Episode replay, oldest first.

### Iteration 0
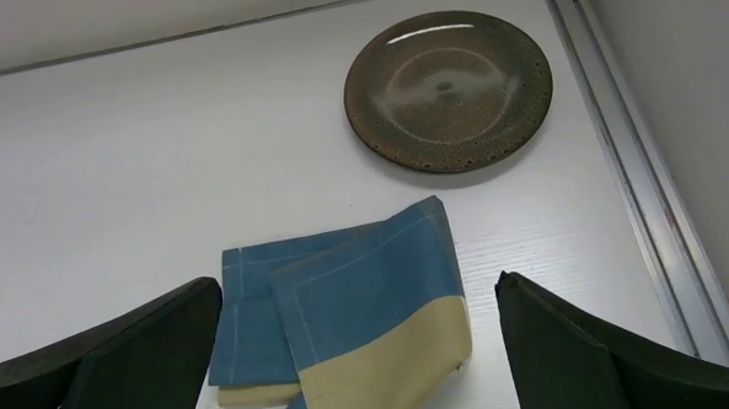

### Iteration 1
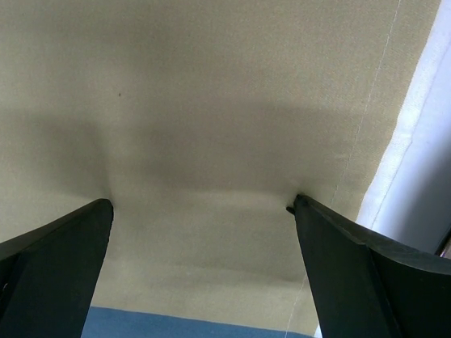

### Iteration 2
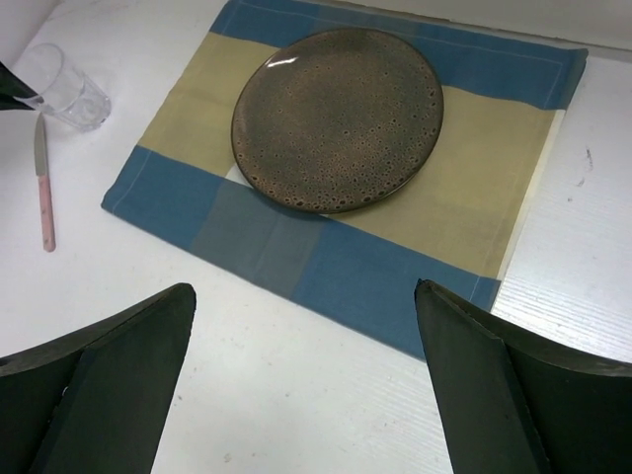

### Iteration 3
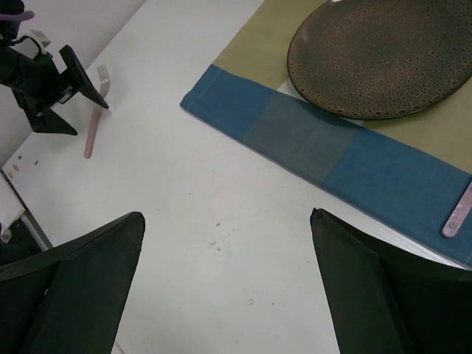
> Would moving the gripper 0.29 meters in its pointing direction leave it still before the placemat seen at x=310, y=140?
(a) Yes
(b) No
(b)
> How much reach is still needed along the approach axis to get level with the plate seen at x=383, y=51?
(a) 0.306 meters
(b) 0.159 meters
(a)
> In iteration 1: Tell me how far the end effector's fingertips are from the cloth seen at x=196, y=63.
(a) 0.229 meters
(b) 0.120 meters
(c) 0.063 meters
(c)
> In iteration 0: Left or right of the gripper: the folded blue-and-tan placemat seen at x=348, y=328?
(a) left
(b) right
(a)
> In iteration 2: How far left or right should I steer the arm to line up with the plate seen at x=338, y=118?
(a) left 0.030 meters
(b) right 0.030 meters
(b)
